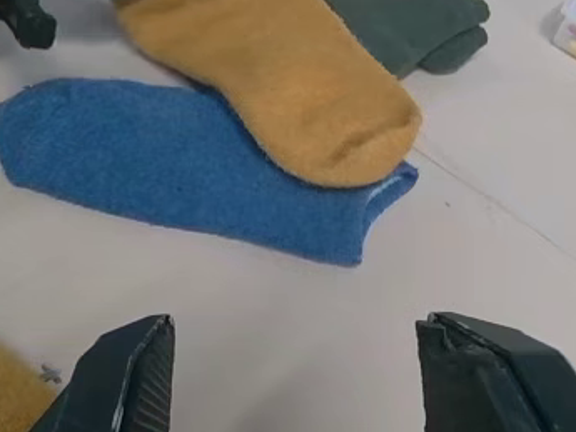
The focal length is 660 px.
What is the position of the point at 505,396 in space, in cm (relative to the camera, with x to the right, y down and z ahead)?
(2.3, 1.9, 7.0)

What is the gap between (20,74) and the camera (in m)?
0.276

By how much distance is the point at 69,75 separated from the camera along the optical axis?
0.286 metres

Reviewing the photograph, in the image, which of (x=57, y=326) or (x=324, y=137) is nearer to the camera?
(x=57, y=326)

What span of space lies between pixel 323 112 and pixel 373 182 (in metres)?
0.038

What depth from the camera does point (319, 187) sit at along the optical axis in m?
0.271

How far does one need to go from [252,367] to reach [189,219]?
65mm

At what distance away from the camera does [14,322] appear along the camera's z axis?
190 millimetres

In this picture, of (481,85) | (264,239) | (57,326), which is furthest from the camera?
(481,85)

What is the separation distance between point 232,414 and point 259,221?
0.084 m

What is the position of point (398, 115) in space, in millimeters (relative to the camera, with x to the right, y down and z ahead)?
(46, -42, 291)

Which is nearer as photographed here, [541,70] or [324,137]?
[324,137]

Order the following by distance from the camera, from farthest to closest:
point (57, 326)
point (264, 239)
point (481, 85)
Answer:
1. point (481, 85)
2. point (264, 239)
3. point (57, 326)

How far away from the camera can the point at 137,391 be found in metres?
0.071

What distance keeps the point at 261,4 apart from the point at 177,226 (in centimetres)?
13.2

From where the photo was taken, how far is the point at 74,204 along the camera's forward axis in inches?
9.23

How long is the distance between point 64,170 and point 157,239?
4.3 cm

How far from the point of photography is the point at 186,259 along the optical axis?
232 millimetres

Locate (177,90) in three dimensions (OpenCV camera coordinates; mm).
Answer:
(-47, -53, 282)

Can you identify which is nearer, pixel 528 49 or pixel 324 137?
pixel 324 137

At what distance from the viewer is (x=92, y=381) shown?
2.86 inches

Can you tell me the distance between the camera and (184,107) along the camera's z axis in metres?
0.274

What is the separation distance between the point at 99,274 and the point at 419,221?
14.1 cm
